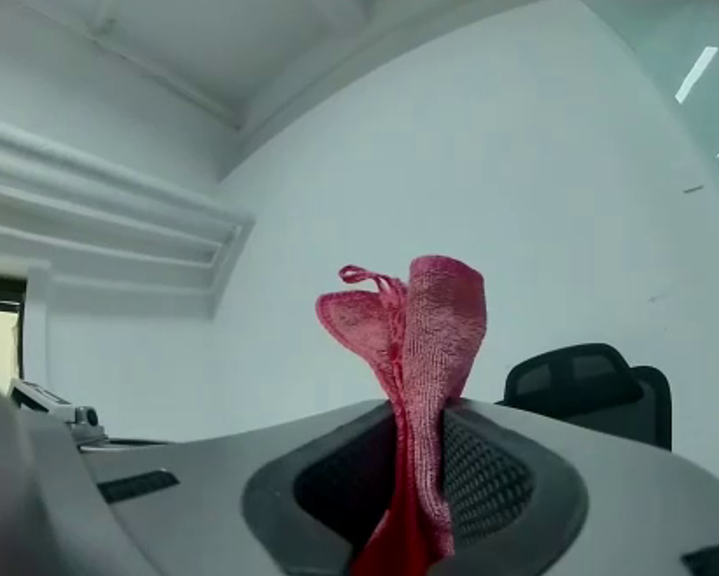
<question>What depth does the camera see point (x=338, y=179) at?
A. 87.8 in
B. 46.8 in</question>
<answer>B</answer>
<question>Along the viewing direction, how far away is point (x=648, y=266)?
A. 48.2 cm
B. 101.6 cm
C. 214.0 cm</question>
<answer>A</answer>
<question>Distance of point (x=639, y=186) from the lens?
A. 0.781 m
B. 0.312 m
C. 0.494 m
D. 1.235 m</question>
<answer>C</answer>
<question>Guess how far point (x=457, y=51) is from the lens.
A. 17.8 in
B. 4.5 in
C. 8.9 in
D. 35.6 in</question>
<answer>D</answer>
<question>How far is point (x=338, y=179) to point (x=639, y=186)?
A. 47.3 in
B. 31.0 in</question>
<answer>A</answer>
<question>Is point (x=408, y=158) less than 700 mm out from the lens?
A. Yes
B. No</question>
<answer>B</answer>
